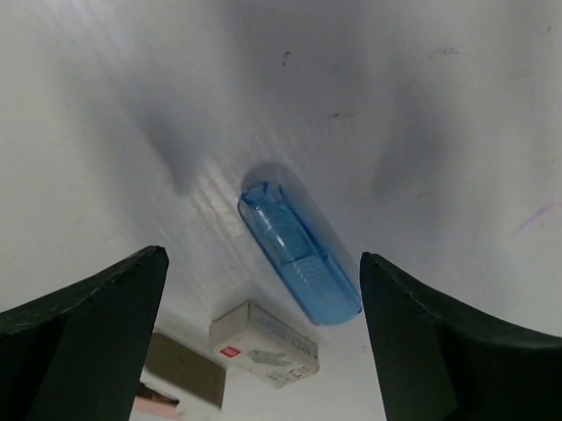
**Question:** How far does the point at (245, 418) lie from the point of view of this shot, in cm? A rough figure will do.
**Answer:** About 27 centimetres

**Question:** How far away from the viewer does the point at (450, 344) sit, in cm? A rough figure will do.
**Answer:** About 7 centimetres

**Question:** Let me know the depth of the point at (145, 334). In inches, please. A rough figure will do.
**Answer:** About 5 inches

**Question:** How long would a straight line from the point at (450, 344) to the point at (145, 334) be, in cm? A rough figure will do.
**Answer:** About 10 centimetres

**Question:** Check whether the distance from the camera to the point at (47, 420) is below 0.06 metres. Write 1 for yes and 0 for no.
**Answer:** 0

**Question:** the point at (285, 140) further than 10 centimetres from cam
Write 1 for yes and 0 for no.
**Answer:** 1

